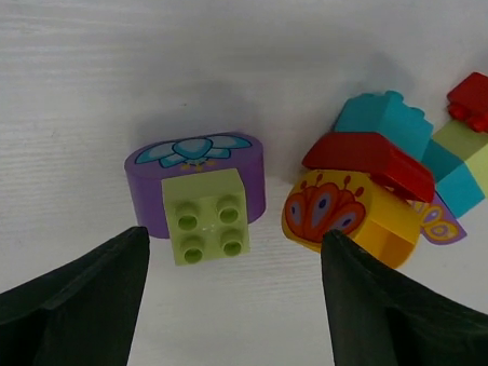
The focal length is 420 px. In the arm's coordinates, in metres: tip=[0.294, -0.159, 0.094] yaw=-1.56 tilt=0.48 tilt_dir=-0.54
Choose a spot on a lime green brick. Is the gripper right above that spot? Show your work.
Lime green brick: at (204, 204)
Where the gripper would land: (222, 215)
Offset right in the picture ≈ -0.006 m
Offset up in the picture ≈ 0.004 m
Picture right, in the arm's axes = (cos(yaw), sin(yaw)) = (cos(-1.56), sin(-1.56)) = (0.011, -1.000)
Picture up, in the arm's axes = (-sin(yaw), cos(yaw)) = (1.000, 0.011)
Move = offset right × picture right + offset up × picture up = -0.006 × (0.011, -1.000) + 0.004 × (1.000, 0.011) = (0.004, 0.006) m
New position = tip + move = (0.294, -0.159) + (0.004, 0.006) = (0.298, -0.153) m
Distance to move = √(0.004² + 0.006²) = 0.007 m
Lined up (within 0.02 m)? 0.007 < 0.02, so yes
